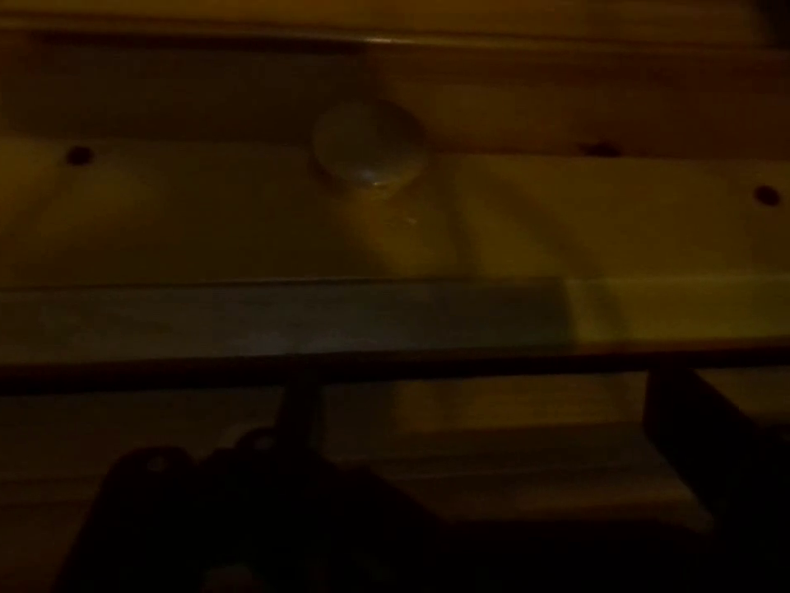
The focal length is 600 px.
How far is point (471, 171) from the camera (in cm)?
24.5
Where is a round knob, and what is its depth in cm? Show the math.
Position in the image: (369, 147)
Opposite edges: (313, 127), (429, 162)
Span in the image = √((429 - 313)² + (162 - 127)²) = 121 px
Actual span ≈ 4.7 cm
Depth = focal length × actual span / span in the image = 600 × 4.7 / 121 = 23.3 cm
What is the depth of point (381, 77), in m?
0.27
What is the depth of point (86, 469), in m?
0.19
